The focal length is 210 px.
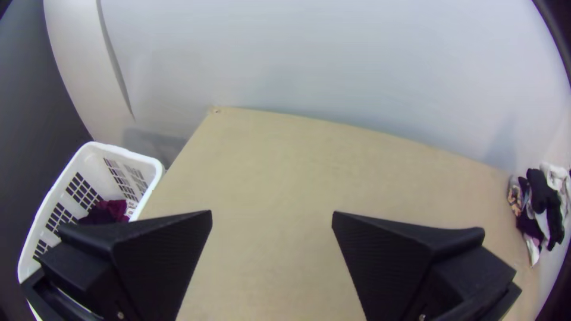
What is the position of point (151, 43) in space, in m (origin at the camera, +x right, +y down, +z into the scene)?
(-0.325, -0.331, 0.417)

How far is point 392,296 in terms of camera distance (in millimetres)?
52

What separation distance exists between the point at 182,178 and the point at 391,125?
51.4 centimetres

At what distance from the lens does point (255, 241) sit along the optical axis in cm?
29.6

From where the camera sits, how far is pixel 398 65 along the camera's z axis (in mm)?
356

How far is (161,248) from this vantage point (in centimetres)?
6.0

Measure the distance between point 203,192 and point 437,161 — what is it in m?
0.552

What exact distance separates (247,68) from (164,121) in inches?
14.50

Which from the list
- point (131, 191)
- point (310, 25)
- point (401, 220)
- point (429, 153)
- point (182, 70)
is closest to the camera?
point (401, 220)

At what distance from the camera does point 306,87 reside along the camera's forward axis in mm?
455

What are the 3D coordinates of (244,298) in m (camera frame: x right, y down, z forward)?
(-0.036, 0.184, 0.237)

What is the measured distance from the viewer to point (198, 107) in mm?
560

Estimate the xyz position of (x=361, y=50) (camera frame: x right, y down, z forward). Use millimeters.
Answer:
(194, -243, 360)

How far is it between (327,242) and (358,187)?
12.8 cm

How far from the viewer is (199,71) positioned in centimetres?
47.1

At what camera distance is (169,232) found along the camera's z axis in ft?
0.218

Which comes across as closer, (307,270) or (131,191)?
(307,270)

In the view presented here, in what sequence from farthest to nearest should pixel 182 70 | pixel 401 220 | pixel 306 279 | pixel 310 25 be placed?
pixel 182 70 > pixel 310 25 > pixel 401 220 > pixel 306 279

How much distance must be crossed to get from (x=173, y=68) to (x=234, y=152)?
309mm

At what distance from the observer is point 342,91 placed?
444 mm

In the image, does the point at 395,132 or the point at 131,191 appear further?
the point at 131,191

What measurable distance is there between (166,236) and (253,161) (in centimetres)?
33.8

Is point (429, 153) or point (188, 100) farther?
point (188, 100)
